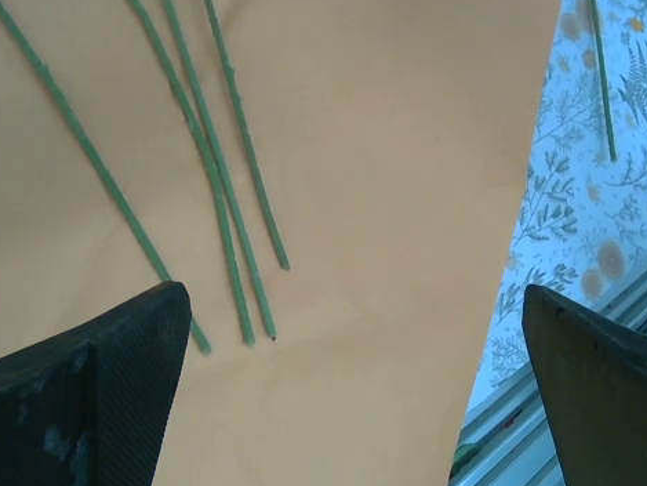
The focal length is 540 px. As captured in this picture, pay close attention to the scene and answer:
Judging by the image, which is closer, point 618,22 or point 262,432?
point 262,432

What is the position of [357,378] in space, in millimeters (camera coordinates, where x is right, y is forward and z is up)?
(24, 365, -91)

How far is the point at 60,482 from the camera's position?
0.090 meters

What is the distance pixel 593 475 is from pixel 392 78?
0.359 m

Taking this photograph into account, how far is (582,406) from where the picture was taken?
107mm

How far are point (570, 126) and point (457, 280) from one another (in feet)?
0.718

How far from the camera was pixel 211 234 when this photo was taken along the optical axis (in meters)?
0.334

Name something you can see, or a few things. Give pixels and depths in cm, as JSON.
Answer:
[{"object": "paper", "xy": [367, 171], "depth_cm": 39.3}]

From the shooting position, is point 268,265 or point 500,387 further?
point 500,387

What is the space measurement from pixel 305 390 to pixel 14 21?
0.272 m

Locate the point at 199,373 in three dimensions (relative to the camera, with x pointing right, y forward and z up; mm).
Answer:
(-72, 319, -75)

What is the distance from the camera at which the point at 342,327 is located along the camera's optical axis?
1.198 ft

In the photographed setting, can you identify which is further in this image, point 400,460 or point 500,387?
point 500,387

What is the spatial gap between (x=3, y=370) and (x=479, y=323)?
375 mm

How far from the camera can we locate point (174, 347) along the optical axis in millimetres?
142

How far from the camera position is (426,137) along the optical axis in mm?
424

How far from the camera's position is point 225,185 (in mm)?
341

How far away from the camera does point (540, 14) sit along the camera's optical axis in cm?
51.6
